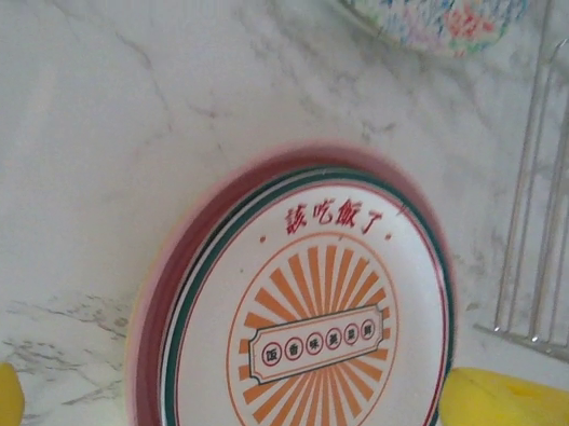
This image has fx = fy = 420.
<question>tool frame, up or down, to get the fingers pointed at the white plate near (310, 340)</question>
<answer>It's down.</answer>
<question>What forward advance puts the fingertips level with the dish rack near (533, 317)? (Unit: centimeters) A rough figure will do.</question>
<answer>21 cm from the fingertips.</answer>
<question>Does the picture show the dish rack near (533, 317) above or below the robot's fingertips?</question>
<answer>The dish rack near (533, 317) appears above the robot's fingertips in the picture.</answer>
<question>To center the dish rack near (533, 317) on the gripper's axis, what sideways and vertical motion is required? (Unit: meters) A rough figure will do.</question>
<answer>The gripper should go 0.25 m right and 0.14 m down.</answer>
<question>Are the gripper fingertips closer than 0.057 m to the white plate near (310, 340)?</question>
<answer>No.</answer>
